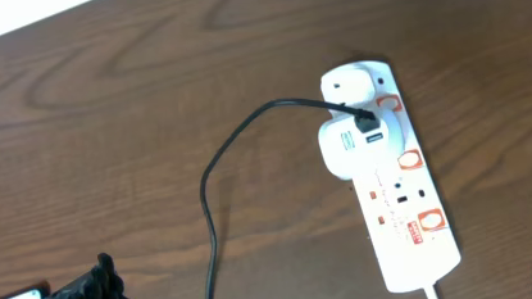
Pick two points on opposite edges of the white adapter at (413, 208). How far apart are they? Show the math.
True size ≈ 6.5 cm
Edges: (368, 226), (440, 199)
Size in pixels = √((440 − 368)² + (226 − 199)²) = 77 px
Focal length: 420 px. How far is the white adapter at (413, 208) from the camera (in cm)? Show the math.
Depth = focal length × true size ÷ size in pixels = 420 × 6.5 ÷ 77 = 35.5 cm
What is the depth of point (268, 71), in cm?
44.0
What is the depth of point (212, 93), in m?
0.447
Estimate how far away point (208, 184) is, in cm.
42.0
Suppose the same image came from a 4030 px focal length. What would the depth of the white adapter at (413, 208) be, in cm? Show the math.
Depth = focal length × true size ÷ size in pixels = 4030 × 6.5 ÷ 77 = 340.2 cm
